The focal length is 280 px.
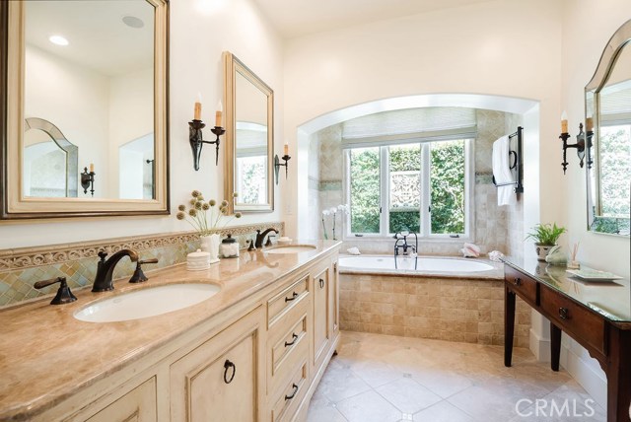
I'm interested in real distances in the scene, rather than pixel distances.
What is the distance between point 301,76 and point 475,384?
9.65 ft

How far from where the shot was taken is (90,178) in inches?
41.8

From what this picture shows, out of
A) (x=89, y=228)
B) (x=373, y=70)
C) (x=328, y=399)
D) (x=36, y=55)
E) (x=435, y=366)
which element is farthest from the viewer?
(x=373, y=70)

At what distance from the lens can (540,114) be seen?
87.8 inches

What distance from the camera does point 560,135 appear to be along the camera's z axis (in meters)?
1.97

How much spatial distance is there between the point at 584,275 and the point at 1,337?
2.25m

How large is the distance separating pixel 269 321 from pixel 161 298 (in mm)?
428

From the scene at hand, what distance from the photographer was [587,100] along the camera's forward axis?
5.98ft

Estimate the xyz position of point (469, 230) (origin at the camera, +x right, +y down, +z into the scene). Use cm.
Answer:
(205, 26, 378)

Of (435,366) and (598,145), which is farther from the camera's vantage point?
(435,366)

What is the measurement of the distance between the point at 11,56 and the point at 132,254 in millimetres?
682

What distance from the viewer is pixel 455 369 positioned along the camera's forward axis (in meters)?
2.11

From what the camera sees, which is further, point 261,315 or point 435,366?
point 435,366

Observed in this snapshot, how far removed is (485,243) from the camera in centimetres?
369

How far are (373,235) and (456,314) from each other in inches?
71.5

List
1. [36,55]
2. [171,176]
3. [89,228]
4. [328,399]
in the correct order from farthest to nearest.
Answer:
[328,399], [171,176], [89,228], [36,55]

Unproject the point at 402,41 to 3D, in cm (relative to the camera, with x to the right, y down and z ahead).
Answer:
(78, -150, 252)

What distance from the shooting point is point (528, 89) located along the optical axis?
7.38 feet

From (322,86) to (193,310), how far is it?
2.49 metres

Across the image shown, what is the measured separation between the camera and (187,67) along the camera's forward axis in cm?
157

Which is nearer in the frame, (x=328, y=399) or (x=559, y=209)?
(x=328, y=399)

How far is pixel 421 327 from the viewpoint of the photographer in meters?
2.60

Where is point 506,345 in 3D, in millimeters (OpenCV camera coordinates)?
(1444, 1018, 2146)
